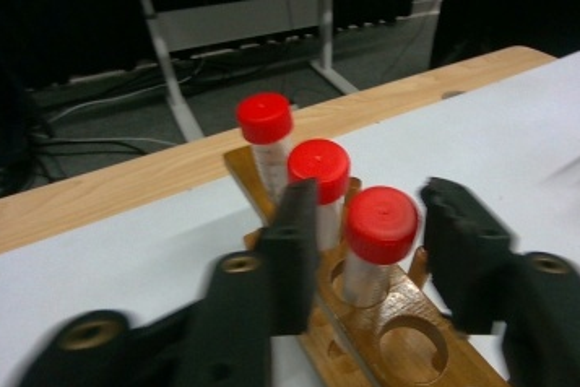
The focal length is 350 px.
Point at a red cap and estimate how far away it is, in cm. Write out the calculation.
Location: (319, 158)
Endpoints: (288, 172), (348, 172)
Span in pixels = 348 - 288 = 60 px
Physical span ≈ 1.7 cm
Distance = focal length × physical span / span in pixels = 350 × 1.7 / 60 = 9.9 cm
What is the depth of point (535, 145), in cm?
35.7
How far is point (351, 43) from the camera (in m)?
2.167
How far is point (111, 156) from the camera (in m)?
1.318
